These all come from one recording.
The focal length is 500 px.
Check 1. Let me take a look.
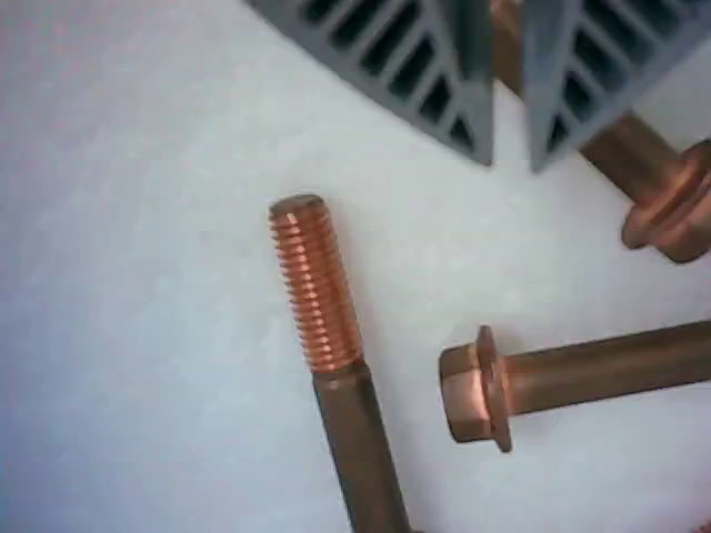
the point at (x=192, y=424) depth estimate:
6.7 inches
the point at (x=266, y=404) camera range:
6.8 inches
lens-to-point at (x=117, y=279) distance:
7.1 inches
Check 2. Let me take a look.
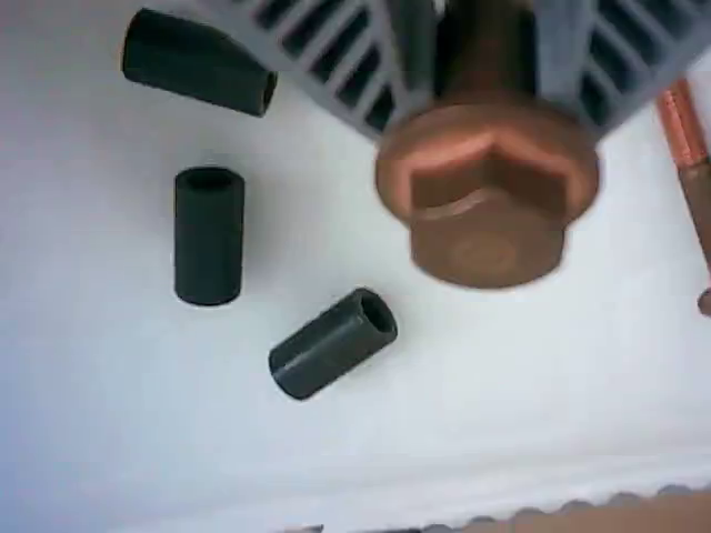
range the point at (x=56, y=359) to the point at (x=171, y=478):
3.2 inches
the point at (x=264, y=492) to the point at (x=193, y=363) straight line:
2.8 inches
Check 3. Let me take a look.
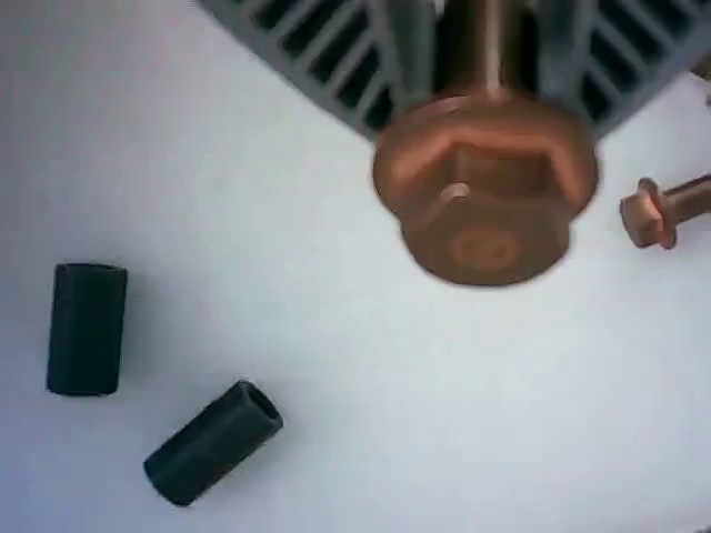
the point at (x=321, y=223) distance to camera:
11.6 inches
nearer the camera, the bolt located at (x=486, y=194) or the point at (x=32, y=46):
The bolt located at (x=486, y=194)
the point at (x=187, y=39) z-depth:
11.7 inches
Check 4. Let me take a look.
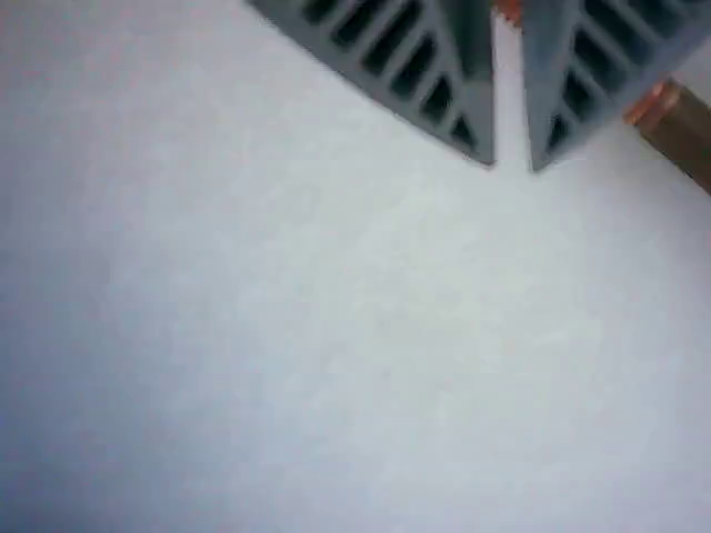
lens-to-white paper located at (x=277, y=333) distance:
6.8 inches
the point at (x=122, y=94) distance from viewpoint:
8.0 inches
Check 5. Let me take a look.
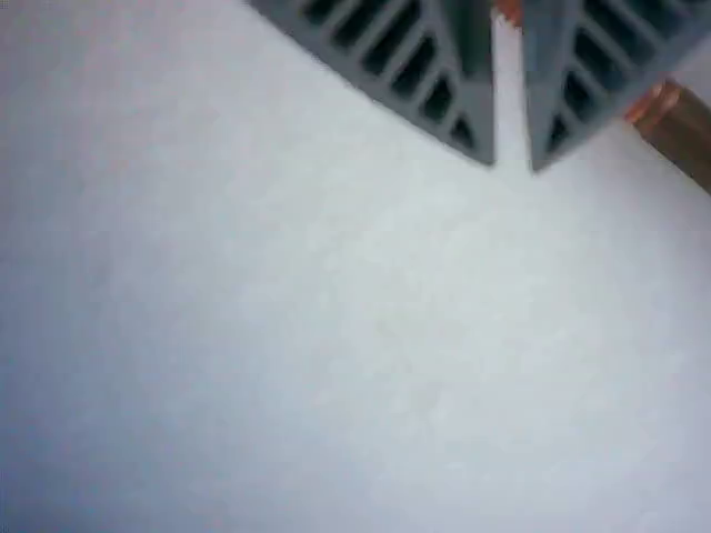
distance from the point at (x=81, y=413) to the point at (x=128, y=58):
5.5 inches
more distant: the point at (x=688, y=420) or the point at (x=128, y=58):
The point at (x=128, y=58)
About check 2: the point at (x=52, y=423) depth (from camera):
9.3 inches
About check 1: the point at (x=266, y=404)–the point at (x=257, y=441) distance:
0.5 inches
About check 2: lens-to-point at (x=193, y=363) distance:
10.1 inches
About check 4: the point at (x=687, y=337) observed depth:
7.0 inches
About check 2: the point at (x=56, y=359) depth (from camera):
9.8 inches
